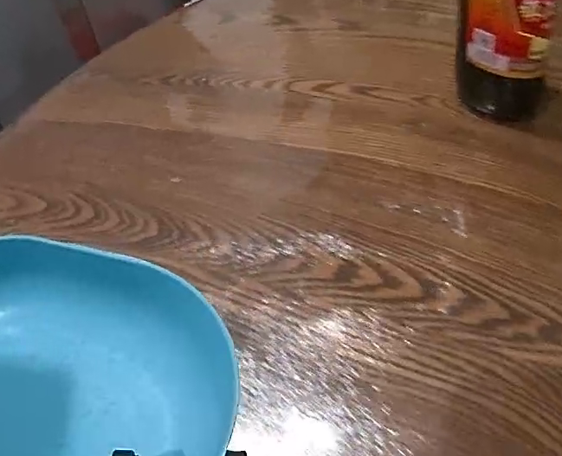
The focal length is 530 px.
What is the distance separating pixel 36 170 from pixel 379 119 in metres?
0.234

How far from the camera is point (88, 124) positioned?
0.374 meters

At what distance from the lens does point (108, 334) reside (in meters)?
0.140

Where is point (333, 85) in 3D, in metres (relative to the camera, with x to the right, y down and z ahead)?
(0.040, -0.102, 0.370)

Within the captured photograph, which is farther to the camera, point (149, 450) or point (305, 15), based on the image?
point (305, 15)

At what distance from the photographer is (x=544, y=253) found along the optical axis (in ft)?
0.835

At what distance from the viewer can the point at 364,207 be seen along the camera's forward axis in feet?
0.933

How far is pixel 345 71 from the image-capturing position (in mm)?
383

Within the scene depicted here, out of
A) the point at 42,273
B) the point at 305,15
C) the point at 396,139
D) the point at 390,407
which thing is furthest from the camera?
the point at 305,15

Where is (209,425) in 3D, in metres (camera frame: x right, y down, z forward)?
(-0.016, 0.046, 0.118)

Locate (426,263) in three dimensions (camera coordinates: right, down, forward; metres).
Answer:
(0.072, 0.015, 0.256)

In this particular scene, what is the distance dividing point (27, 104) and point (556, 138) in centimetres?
126.4

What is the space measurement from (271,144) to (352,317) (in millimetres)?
135

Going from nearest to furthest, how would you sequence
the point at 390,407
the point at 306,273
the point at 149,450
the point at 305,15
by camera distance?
the point at 149,450 < the point at 390,407 < the point at 306,273 < the point at 305,15

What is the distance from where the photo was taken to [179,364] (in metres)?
0.130

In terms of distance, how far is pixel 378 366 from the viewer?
22.0 centimetres

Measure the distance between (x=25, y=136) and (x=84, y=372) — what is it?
302 millimetres

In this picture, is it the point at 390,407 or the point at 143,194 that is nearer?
the point at 390,407

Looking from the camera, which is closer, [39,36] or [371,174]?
[371,174]

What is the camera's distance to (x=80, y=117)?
0.385 m

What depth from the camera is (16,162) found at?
1.165 feet

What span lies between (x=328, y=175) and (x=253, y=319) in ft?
0.342

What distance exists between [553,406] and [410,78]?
0.248 m
